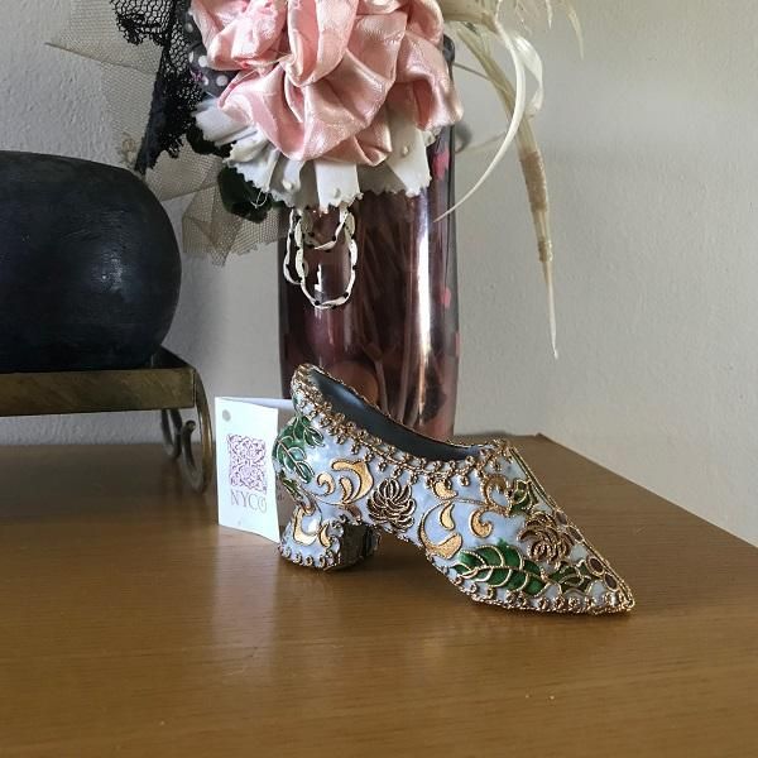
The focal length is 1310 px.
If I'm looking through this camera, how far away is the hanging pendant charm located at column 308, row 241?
49.7 cm
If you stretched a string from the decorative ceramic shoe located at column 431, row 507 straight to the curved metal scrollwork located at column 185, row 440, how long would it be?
17.5 cm
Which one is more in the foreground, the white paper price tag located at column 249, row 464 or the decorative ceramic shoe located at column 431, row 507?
The decorative ceramic shoe
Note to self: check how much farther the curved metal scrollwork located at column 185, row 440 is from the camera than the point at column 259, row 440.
8.0 cm
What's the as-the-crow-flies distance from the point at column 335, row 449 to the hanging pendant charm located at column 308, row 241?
9.8 cm
